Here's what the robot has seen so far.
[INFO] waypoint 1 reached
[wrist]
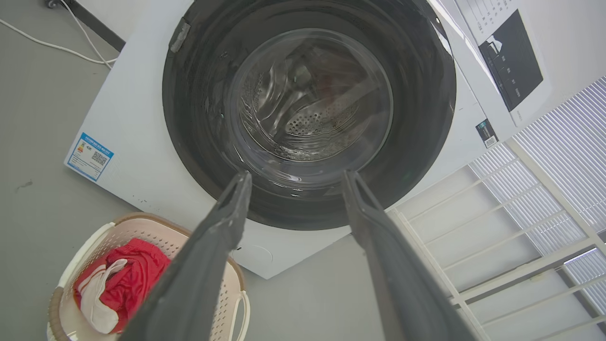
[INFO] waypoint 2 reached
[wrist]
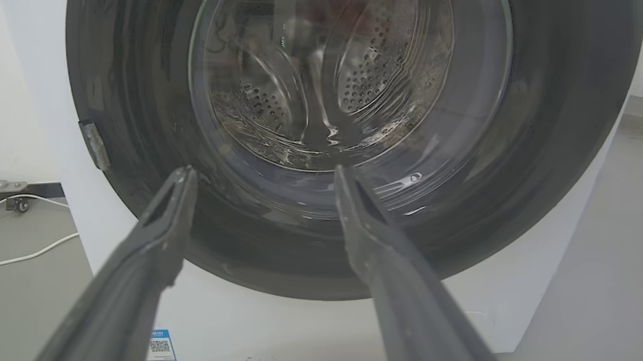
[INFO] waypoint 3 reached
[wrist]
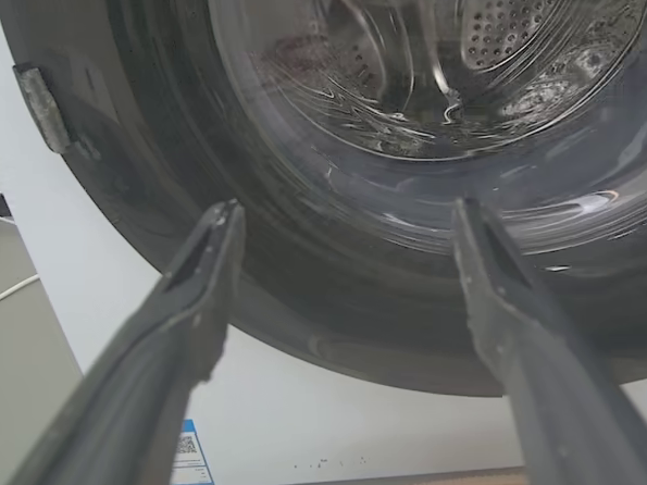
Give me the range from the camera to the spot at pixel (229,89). Approximately 31.9 cm.
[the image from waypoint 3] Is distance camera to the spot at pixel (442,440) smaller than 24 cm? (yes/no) No.
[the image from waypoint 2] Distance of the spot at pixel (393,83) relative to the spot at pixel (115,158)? Approximately 30.1 cm.
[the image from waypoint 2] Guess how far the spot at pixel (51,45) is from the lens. Approximately 27.9 cm.
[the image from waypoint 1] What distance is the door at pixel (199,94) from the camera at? Approximately 39.6 cm.
